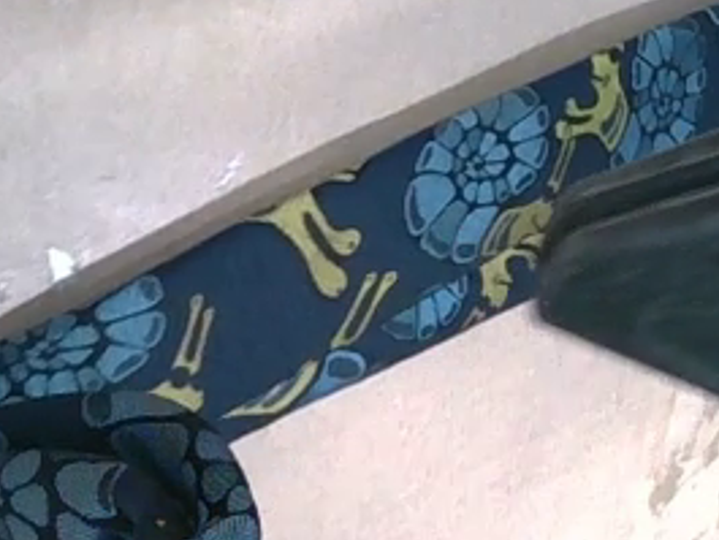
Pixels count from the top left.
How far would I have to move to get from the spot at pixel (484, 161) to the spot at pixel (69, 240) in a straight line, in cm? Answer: 9.0 cm
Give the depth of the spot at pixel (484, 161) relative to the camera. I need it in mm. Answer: 245 mm
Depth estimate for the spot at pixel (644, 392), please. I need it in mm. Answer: 327 mm
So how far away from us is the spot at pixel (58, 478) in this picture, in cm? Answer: 16.8 cm
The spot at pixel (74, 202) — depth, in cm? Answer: 19.6 cm
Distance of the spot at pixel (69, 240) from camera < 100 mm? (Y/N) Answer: N
